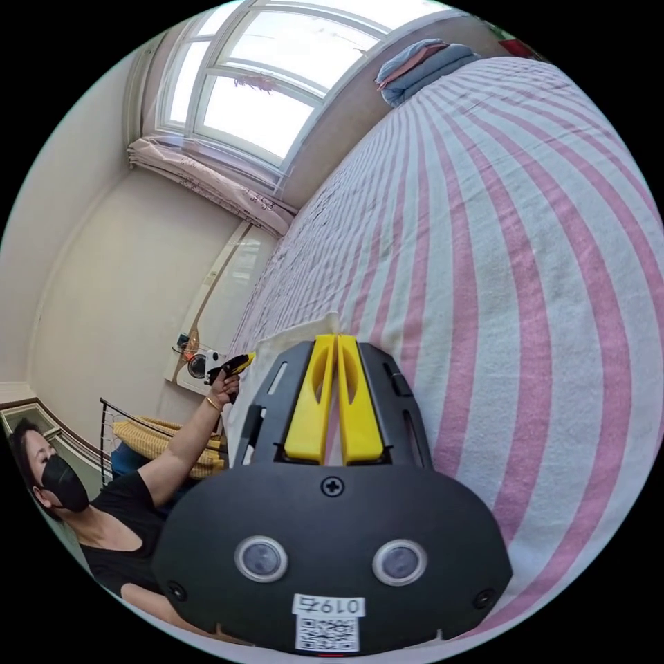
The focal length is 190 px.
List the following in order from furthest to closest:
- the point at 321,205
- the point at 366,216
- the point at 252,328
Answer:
the point at 252,328 → the point at 321,205 → the point at 366,216

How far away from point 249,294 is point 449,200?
2.557 m

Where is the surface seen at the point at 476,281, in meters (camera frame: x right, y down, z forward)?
(0.099, -0.038, 0.111)

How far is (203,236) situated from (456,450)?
314.3 cm

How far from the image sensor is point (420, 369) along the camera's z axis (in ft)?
0.428

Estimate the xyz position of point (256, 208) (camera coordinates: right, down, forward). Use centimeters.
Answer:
(-104.0, -170.0, 213.8)

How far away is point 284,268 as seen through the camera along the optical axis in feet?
3.874

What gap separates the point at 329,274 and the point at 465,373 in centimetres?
34.4

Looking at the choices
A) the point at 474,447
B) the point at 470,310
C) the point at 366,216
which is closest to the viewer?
the point at 474,447

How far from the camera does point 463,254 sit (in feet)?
0.415

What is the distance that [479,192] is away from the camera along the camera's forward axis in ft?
0.397

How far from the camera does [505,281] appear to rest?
0.298 feet

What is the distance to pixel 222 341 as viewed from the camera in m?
2.099

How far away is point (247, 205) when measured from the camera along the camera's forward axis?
2080mm

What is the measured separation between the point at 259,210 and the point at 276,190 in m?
0.355

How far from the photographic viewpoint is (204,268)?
2.125 meters

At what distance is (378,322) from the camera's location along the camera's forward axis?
0.640ft

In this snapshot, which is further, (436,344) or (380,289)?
(380,289)

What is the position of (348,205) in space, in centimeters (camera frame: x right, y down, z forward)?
(4.3, -39.6, 50.9)

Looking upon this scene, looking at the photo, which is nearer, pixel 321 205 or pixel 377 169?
pixel 377 169

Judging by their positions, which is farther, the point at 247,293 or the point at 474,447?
the point at 247,293

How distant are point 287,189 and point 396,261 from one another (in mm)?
2649

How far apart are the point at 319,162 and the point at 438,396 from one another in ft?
7.999
